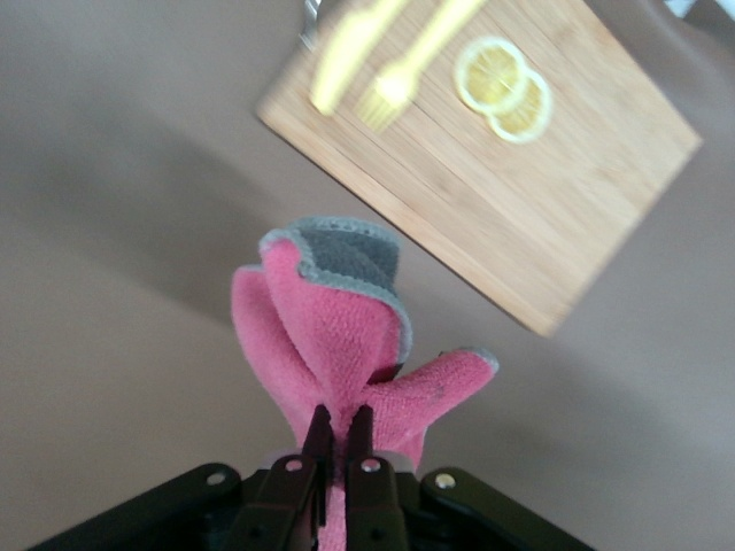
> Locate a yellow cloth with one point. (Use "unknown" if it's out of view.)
unknown
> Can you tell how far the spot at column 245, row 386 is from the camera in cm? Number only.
39.8
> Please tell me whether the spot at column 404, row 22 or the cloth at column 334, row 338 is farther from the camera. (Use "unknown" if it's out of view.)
spot at column 404, row 22
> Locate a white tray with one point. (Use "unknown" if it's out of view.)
unknown
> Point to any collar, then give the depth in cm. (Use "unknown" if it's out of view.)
unknown
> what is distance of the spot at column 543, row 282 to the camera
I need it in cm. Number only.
42.8
